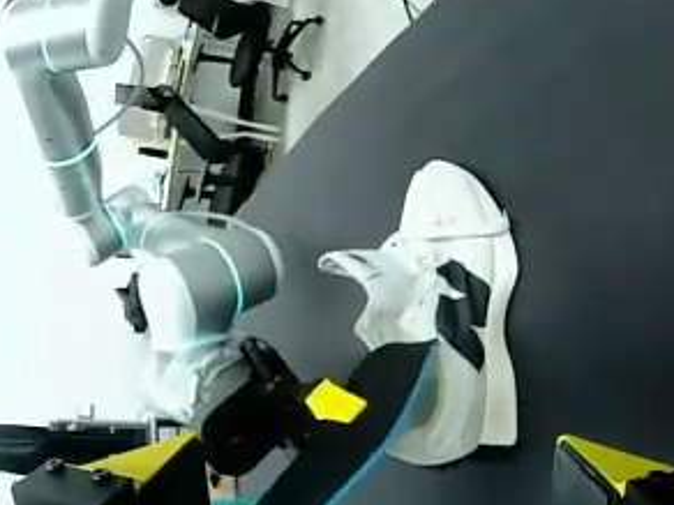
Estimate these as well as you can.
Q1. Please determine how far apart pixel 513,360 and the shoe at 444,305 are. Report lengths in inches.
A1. 3.4 inches or so.

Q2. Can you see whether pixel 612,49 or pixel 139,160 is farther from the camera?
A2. Probably pixel 139,160.

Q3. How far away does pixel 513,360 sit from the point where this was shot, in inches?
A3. Close to 16.1 inches.

